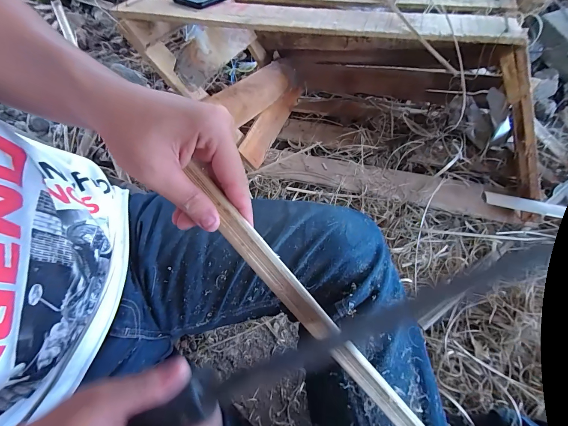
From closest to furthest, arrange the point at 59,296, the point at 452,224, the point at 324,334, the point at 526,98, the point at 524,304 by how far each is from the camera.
the point at 324,334 → the point at 59,296 → the point at 526,98 → the point at 524,304 → the point at 452,224

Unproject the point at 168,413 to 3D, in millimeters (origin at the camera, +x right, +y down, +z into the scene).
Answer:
(-72, 126, 176)

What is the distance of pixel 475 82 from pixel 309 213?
622 mm

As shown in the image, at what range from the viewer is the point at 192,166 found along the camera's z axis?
194 mm

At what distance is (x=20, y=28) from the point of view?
214 mm

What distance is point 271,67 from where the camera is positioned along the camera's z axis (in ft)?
2.280

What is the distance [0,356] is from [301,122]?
2.257 feet

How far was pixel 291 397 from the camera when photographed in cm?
50.4

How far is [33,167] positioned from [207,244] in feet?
0.582

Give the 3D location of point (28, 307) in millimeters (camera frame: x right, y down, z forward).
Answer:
(-205, 76, 224)

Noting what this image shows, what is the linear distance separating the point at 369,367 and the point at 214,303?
205mm

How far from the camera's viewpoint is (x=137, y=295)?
33.2 centimetres

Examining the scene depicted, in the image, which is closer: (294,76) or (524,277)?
(524,277)

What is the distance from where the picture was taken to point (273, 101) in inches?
26.70

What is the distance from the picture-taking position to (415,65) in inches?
26.37

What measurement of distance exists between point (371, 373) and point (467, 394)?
1.247ft

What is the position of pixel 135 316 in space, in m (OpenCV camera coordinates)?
(-0.167, 0.117, 0.315)

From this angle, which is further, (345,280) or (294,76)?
(294,76)

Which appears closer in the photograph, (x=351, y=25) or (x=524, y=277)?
(x=351, y=25)

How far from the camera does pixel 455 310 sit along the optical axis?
522mm

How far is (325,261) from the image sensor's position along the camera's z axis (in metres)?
0.317

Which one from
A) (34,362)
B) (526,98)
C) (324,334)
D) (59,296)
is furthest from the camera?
(526,98)

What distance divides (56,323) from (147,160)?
19.0 centimetres
